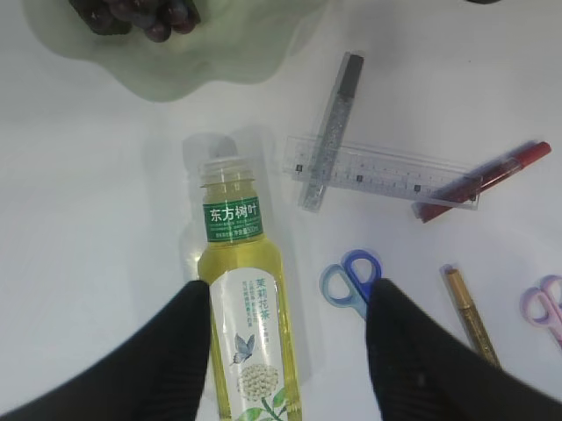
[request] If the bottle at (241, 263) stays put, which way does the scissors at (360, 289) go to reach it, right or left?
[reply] left
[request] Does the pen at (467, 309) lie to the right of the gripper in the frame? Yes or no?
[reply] Yes
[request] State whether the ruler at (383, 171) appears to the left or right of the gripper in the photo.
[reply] right
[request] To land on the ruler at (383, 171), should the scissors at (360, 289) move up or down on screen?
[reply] up
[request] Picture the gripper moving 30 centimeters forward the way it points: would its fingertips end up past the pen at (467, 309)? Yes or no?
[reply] Yes
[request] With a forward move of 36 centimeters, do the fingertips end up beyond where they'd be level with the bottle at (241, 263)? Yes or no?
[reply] Yes
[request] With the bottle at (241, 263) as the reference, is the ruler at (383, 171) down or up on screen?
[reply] up
